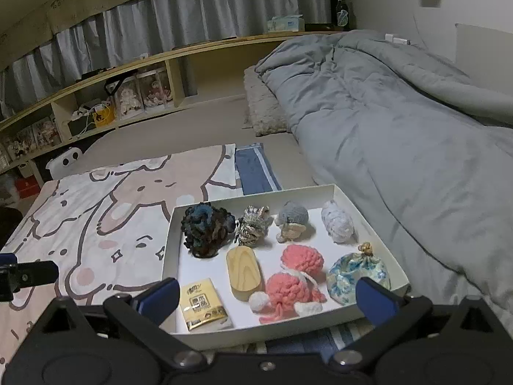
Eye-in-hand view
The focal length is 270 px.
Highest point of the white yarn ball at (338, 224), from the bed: 37 mm
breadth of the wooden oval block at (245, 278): 43 mm
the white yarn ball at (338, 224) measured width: 45 mm
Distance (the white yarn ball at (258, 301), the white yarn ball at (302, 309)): 62 mm
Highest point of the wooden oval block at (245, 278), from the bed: 29 mm
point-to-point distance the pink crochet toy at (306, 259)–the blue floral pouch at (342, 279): 55 mm
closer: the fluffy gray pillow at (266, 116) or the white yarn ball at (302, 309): the white yarn ball
